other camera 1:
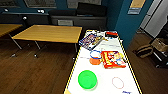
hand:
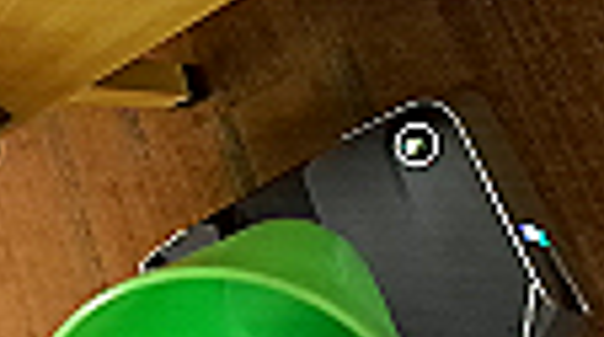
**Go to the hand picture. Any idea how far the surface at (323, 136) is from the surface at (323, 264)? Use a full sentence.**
distance from the surface at (323, 136) to the surface at (323, 264) is roughly 81.6 centimeters

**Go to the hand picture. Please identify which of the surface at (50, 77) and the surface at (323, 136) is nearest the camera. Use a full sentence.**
Of the surface at (50, 77) and the surface at (323, 136), the shallower in depth is the surface at (50, 77).

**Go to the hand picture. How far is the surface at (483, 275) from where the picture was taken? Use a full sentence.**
Looking through the camera, the surface at (483, 275) is about 52.3 centimeters away.

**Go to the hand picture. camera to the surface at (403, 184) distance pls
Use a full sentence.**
The distance between the lens and the surface at (403, 184) is 57.9 centimeters.

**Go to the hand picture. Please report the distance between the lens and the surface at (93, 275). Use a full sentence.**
The distance between the lens and the surface at (93, 275) is 139.9 centimeters.

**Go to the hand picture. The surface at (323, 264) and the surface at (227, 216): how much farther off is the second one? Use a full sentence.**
Subtracting the depth of the surface at (323, 264) from that of the surface at (227, 216) gives 64.9 centimeters.

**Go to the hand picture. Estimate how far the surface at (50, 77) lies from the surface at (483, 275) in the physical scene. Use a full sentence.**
The estimated distance from the surface at (50, 77) to the surface at (483, 275) is 45.2 centimeters.

